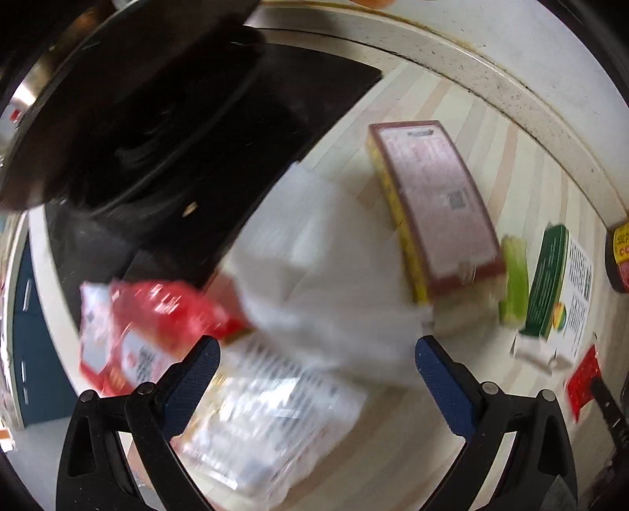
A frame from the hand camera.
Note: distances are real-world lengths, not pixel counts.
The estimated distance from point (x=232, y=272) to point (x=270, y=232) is 4 centimeters.
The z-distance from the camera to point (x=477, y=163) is 15 centimeters.
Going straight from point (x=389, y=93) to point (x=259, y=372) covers 25 centimeters.
